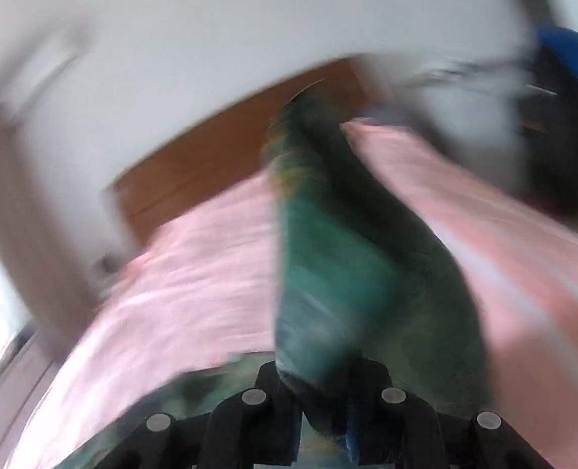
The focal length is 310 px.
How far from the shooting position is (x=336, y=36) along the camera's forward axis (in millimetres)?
1648

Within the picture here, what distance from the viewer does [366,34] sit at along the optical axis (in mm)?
1626

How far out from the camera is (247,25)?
165.6 cm

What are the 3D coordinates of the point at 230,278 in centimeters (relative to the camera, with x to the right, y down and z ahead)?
(-18.4, 13.4, 95.7)

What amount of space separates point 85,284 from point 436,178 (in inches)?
99.97

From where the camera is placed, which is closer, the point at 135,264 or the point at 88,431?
the point at 88,431

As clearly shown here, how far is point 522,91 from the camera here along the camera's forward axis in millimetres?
1230

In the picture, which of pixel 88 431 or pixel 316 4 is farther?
pixel 316 4

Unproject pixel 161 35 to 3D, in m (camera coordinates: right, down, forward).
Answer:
(-0.901, -1.361, 1.685)

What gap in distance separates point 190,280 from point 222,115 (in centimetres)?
108.1

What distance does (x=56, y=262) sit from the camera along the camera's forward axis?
1.96 meters

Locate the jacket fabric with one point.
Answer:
[356, 272]

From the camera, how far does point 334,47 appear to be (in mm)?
1672

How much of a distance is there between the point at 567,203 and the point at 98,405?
6.714ft

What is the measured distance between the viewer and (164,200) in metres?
1.87

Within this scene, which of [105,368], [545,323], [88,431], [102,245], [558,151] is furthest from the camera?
[102,245]

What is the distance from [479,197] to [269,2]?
181.7cm

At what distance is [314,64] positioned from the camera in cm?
171.6
